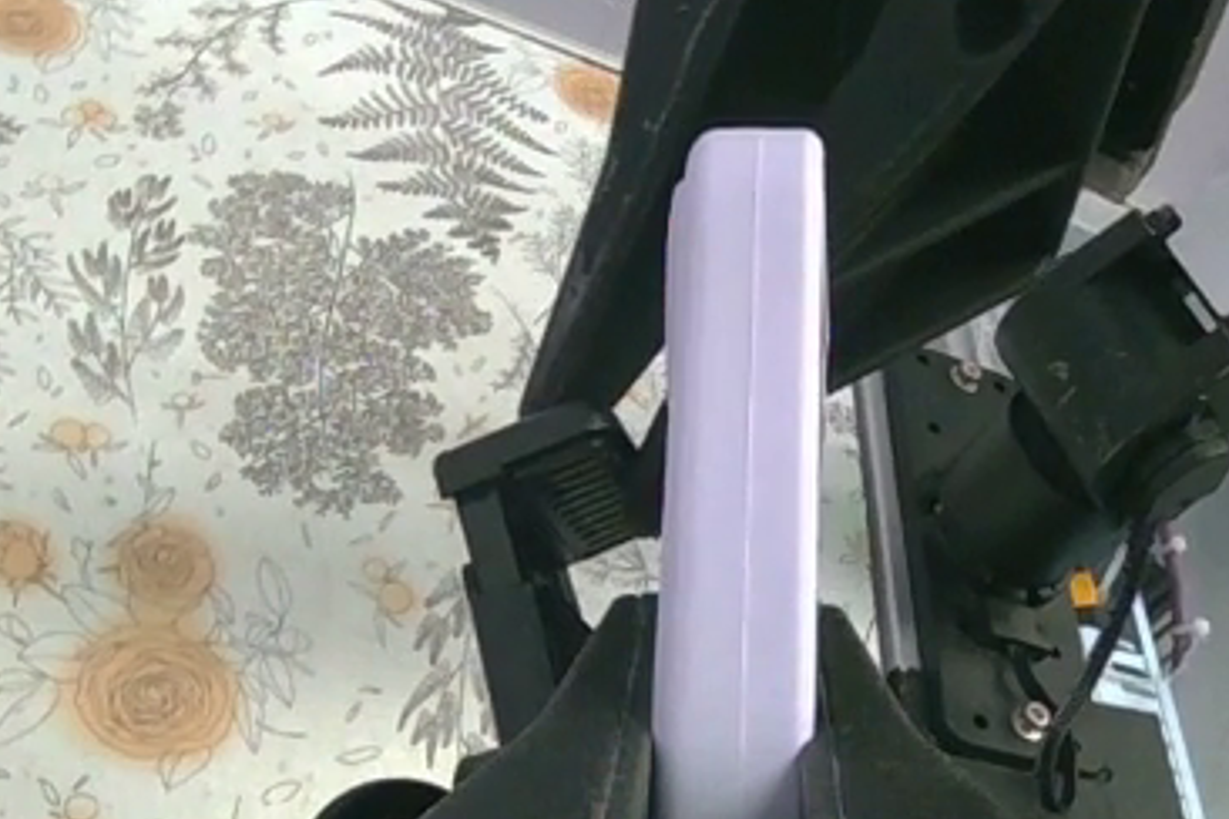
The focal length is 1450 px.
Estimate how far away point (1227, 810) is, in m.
0.552
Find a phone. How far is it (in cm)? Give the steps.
Pixel: (737, 501)
Endpoints: (661, 567), (815, 572)
Apparent size = √((815 - 661)² + (572 - 567)²) = 154 px
Real size ≈ 1.1 cm
Depth = focal length × real size / apparent size = 1450 × 1.1 / 154 = 10.4 cm
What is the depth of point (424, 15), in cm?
64.0
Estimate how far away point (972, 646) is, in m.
0.533
